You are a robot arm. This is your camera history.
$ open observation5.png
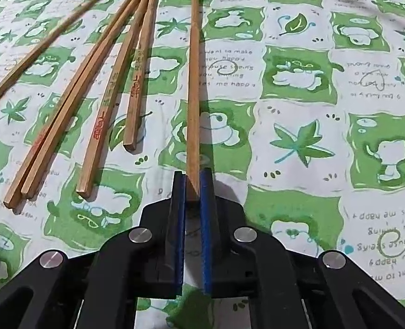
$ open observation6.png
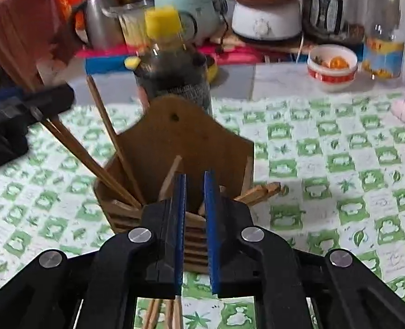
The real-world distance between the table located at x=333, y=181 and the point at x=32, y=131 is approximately 65.4 cm.
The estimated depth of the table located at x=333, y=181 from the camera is 39.5 cm.
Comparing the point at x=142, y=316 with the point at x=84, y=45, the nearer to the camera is the point at x=142, y=316.
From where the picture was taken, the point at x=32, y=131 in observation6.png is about 61.2 cm away.
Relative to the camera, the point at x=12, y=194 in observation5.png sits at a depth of 13.3 cm.
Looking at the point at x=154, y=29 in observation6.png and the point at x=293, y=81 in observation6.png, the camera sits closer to the point at x=154, y=29 in observation6.png.
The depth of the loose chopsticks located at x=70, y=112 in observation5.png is 16.1 cm.
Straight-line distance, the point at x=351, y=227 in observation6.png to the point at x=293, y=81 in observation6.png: 40.7 cm.
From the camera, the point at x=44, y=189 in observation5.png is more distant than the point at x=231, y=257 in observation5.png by 6.3 cm.
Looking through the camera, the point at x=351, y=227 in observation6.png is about 33.3 cm away.
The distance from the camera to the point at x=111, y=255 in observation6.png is 7.5 cm.
